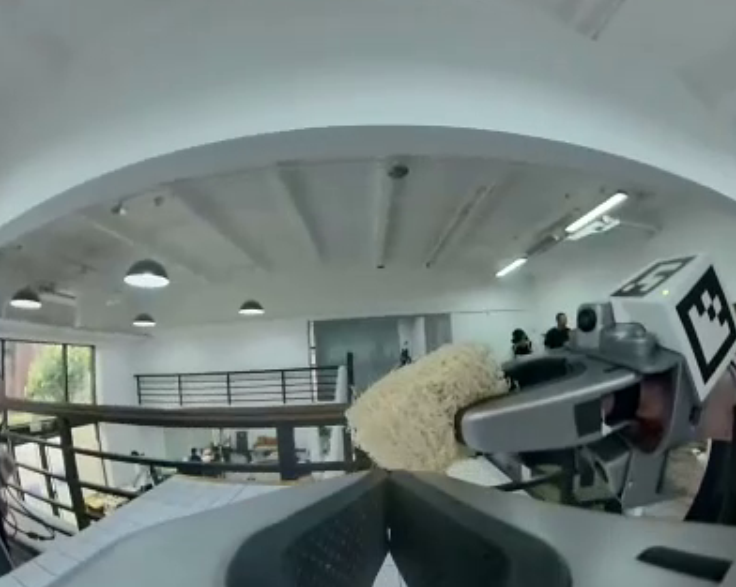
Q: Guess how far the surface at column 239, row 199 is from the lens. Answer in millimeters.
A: 4113 mm.
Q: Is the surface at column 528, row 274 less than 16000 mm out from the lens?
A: Yes
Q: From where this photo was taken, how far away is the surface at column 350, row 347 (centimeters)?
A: 689.7 cm.
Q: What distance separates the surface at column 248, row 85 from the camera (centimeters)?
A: 123.9 cm.
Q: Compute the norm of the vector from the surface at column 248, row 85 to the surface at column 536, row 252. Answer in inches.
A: Roughly 200.5 in in a straight line.
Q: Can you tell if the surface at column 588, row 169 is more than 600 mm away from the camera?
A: Yes
